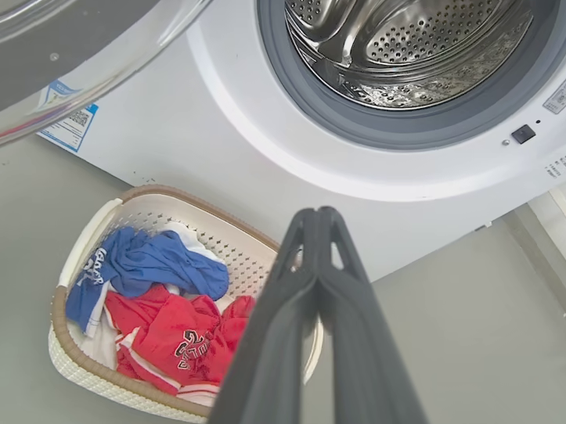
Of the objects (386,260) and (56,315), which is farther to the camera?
(386,260)

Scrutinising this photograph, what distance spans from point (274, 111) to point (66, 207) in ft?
1.09

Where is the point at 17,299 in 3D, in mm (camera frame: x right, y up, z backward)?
(-316, -104, -502)

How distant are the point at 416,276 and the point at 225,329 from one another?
65.1 cm

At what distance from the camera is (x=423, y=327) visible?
93.3 centimetres

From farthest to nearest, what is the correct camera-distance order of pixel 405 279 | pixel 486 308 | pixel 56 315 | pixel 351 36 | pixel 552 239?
1. pixel 552 239
2. pixel 486 308
3. pixel 405 279
4. pixel 351 36
5. pixel 56 315

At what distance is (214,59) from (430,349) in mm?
809

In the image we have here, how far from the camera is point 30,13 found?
260 mm

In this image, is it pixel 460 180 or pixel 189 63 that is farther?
pixel 460 180

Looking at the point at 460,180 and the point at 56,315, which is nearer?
the point at 56,315

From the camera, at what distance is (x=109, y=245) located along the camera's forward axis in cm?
51.4

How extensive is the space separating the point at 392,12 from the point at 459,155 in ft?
1.31

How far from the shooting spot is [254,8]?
1.361ft

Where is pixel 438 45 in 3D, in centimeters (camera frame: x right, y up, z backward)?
(32.6, 35.4, -76.3)

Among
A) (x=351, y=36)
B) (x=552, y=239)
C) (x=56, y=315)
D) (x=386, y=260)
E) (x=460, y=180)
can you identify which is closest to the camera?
(x=56, y=315)

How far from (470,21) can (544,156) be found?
16.26 inches

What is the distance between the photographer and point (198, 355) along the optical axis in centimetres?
50.5

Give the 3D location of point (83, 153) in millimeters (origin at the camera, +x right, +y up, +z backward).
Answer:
(-291, 87, -599)

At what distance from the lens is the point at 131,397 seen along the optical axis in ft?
1.44

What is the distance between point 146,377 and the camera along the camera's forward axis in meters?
0.46

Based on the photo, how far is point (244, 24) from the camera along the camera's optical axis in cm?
42.9

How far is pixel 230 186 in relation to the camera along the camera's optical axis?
1.948 feet

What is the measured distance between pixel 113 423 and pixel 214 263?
0.22 meters
